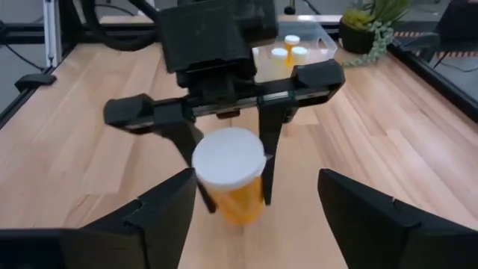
1. Report the depth value at the small medicine bottle near (229, 160). In cm, please.
15.5 cm
2. hand lined up w/ the small medicine bottle near (229, 160) to within 3.1 cm? Yes or no?
Yes
